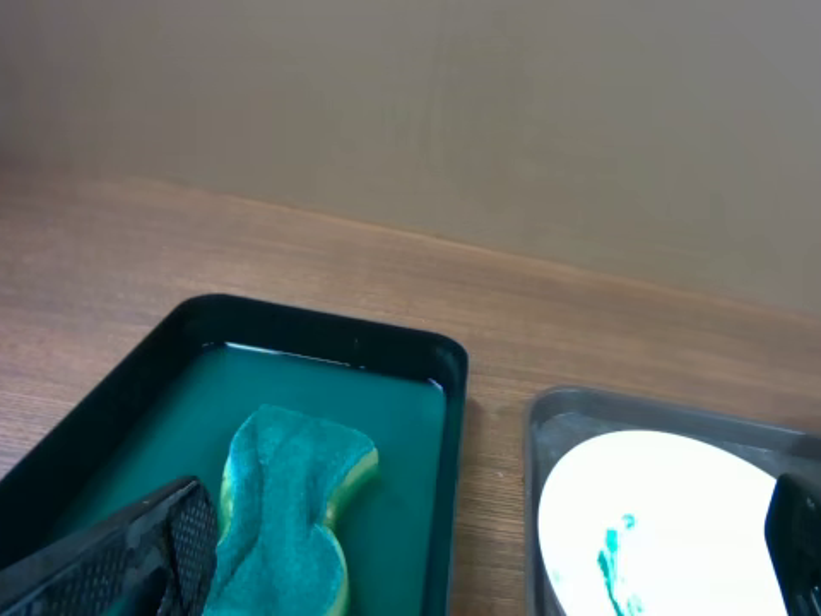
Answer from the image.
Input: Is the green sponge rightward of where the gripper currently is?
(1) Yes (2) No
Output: (2) No
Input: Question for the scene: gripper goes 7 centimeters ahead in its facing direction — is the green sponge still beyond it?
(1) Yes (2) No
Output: (1) Yes
